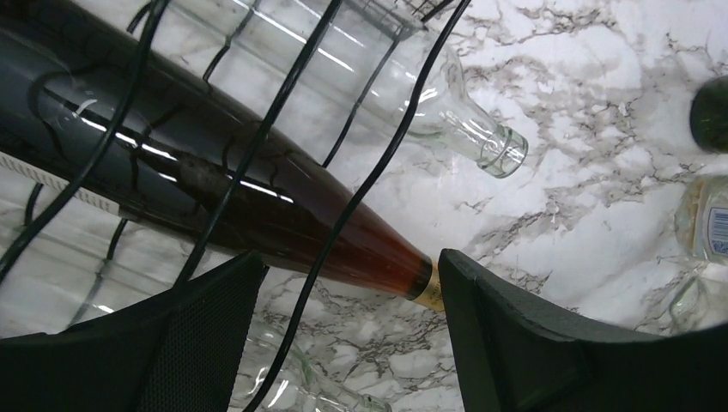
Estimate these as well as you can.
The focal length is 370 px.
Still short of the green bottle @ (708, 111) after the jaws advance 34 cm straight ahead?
No.
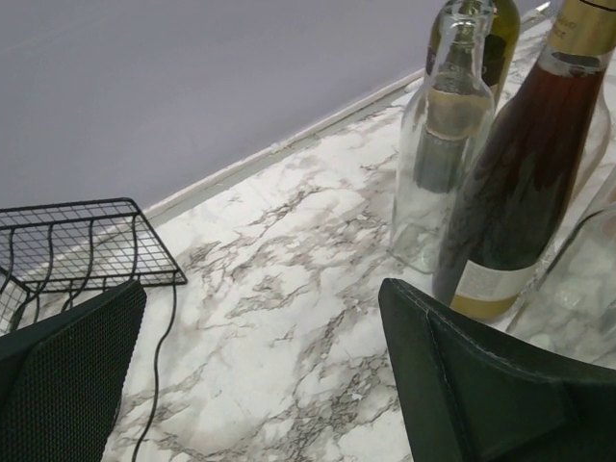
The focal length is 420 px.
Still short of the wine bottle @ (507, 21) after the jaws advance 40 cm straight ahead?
No.
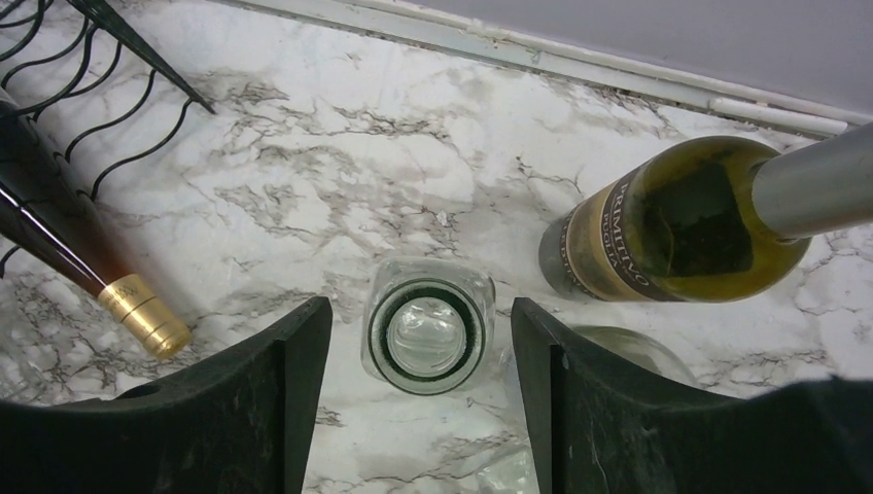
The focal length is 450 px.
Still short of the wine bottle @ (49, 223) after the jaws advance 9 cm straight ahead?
Yes.
